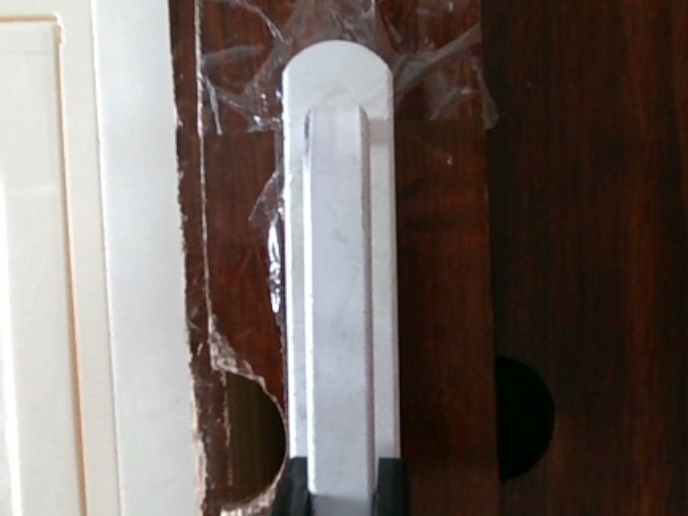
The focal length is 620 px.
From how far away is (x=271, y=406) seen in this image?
0.191 meters

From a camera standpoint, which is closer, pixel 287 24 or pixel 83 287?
pixel 287 24

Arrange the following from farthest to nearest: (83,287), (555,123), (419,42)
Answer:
(83,287) → (555,123) → (419,42)

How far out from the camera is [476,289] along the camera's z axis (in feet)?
0.559

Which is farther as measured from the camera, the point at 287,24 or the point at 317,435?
the point at 287,24

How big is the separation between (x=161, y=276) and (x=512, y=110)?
4.99 inches

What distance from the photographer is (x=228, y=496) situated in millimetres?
196

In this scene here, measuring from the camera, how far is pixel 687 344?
0.193 meters

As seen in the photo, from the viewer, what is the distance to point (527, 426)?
194mm

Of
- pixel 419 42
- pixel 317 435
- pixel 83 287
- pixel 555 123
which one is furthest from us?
pixel 83 287

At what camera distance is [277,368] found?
17.2 centimetres

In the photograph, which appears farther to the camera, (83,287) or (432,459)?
(83,287)

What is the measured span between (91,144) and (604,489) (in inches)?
8.01

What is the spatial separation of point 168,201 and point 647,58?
163mm

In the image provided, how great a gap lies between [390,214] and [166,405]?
0.110 meters

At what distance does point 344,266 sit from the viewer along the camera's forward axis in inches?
5.51

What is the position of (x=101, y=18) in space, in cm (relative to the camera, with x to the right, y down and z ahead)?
(-8.0, -7.9, 21.0)

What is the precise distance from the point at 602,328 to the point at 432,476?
0.074 m

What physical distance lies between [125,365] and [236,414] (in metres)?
0.046

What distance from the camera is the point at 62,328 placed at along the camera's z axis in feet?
0.701

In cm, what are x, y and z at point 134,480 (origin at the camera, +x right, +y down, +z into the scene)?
(-7.1, 7.5, 21.3)

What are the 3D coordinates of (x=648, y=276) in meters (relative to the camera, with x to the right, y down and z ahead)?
(0.098, 0.006, 0.193)

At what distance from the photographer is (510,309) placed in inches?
7.63
